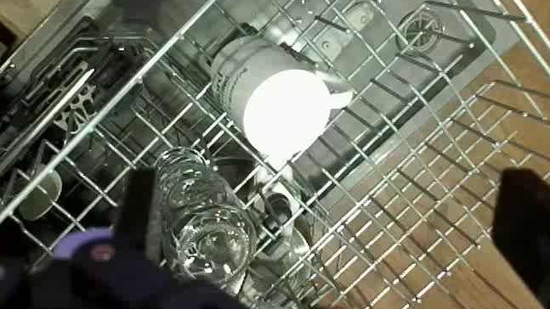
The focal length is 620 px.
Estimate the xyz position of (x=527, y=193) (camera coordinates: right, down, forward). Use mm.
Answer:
(59, 9, 153)

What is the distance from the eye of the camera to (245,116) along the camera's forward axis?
0.520 metres

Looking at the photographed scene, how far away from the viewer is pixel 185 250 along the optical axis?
0.486 meters

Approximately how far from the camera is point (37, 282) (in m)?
0.111

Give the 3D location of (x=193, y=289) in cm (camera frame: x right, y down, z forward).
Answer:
(-1.3, 2.1, 9.6)

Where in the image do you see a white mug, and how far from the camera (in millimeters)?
(282, 109), 528 millimeters

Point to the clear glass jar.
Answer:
(212,233)

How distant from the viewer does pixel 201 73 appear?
979 millimetres

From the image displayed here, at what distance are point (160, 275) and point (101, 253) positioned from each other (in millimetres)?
13

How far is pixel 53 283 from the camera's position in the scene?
110 mm

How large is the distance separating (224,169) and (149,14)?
16.11 inches

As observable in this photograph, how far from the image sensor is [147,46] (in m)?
0.820

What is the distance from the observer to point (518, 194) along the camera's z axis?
157 mm

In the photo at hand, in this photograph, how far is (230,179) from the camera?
0.676 metres

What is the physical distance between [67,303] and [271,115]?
0.424m
